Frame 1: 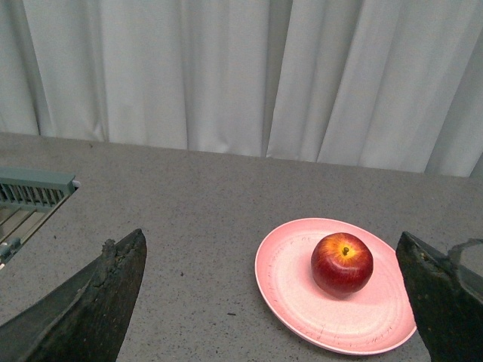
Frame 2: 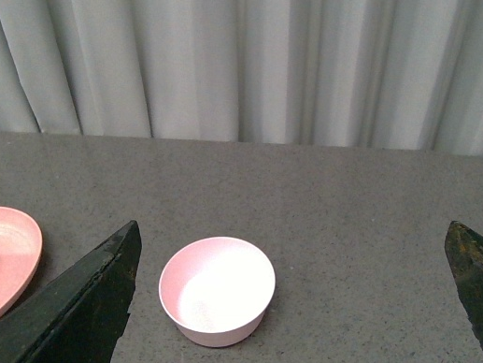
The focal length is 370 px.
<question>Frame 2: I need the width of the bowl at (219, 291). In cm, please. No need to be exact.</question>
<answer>12</answer>
